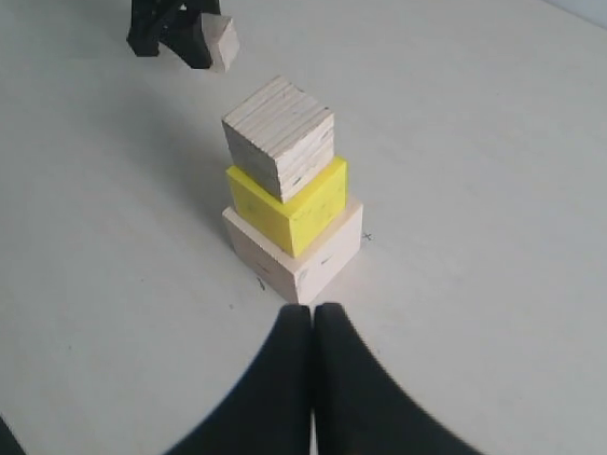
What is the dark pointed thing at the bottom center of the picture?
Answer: The gripper's black fingers
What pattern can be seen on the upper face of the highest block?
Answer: It has fine, roughly parallel wood-grain lines.
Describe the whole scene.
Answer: Three blocks are stacked on a pale grey surface, with a yellow one between two pale wooden ones. Another pale block sits near the top left beside a black object. A dark gripper reaches in from the bottom edge.
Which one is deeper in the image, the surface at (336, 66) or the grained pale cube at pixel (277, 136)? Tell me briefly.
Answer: It would be the surface at (336, 66).
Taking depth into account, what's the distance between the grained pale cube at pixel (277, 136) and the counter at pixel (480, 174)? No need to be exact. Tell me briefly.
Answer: 11 inches
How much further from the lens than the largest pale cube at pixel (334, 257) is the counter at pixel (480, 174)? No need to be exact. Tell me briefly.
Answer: Around 3 inches, I think.
